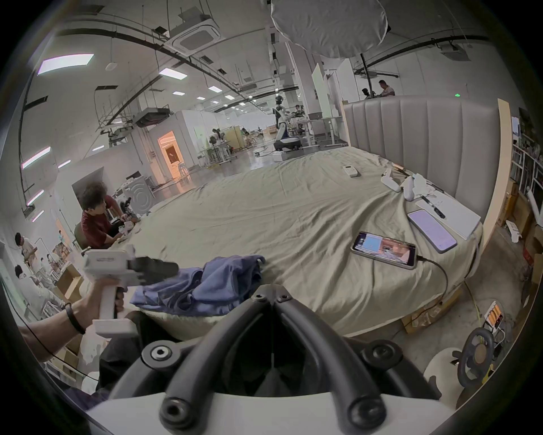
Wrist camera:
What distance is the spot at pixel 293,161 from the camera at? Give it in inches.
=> Somewhere near 43.9 in.
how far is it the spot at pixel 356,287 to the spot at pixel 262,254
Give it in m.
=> I'd say 0.240 m.
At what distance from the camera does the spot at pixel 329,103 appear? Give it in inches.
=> 118.5 in, roughly.
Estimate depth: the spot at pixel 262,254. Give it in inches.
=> It's 16.0 in away.
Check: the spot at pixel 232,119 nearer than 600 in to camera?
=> Yes.
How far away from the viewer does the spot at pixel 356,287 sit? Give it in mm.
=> It's about 259 mm away.
